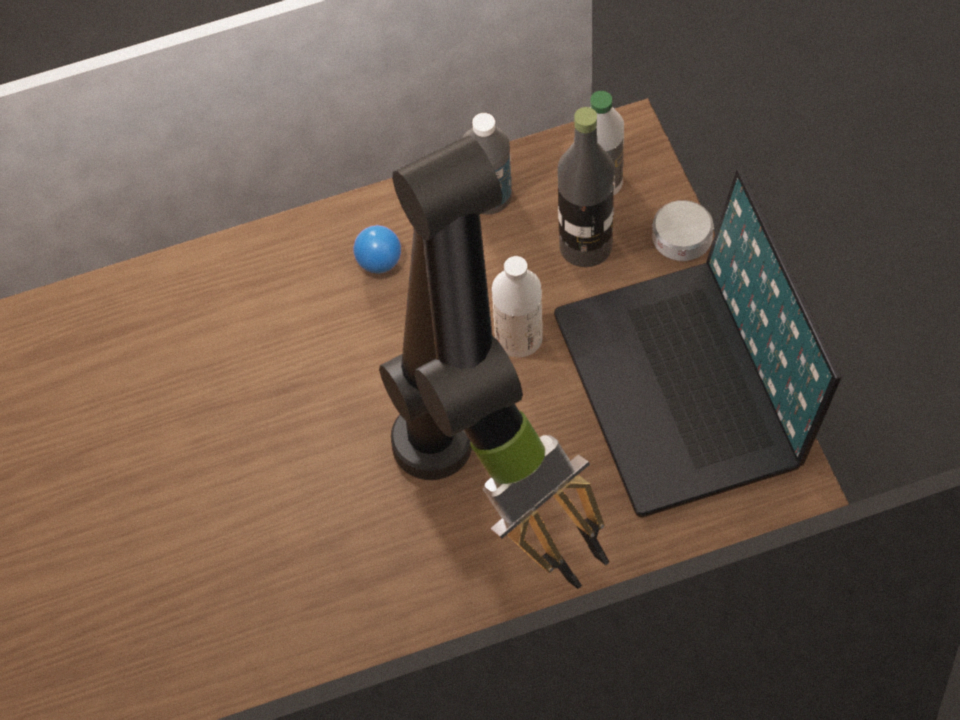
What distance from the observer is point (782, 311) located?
3.214 metres

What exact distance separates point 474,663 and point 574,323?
0.922 meters

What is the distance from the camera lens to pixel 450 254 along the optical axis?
2.617 m

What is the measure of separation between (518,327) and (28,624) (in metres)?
0.757

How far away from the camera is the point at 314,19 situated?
11.836ft

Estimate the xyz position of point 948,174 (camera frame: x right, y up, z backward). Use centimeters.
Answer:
(81.7, 32.3, -428.8)

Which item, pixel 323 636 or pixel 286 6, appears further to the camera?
pixel 286 6

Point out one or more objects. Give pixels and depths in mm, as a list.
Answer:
- bottle [585,196]: 3308 mm

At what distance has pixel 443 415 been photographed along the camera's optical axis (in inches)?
104.49

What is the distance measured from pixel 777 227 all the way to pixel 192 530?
4.606 ft

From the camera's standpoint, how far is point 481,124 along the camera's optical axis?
11.077 ft

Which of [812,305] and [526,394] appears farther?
[812,305]

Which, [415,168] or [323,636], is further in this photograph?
[323,636]

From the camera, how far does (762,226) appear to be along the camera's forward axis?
10.573 ft

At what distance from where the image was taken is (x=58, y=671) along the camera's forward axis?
3.163m

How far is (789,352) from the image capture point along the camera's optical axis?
3.218 meters

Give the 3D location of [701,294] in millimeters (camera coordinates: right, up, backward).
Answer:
(307, 91, -3410)

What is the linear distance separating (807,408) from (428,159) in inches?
31.86
